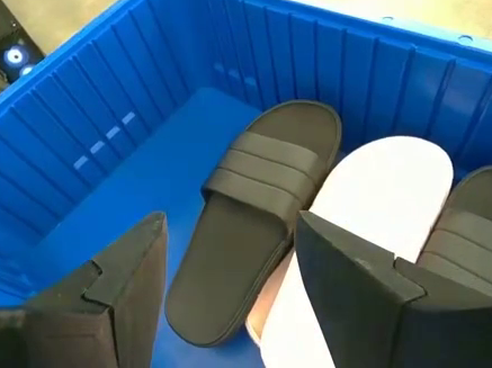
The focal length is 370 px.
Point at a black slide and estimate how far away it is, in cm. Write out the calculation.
Location: (267, 178)
Opposite edges: (184, 338), (305, 102)
Apparent span = √((305 − 184)² + (338 − 102)²) = 265 px
Real span ≈ 27.3 cm
Depth = focal length × real span / apparent span = 370 × 27.3 / 265 = 38.1 cm
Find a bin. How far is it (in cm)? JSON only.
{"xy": [91, 149], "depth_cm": 52.2}
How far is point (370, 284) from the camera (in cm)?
6.9
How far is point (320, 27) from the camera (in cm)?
36.6
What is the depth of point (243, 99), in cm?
56.7
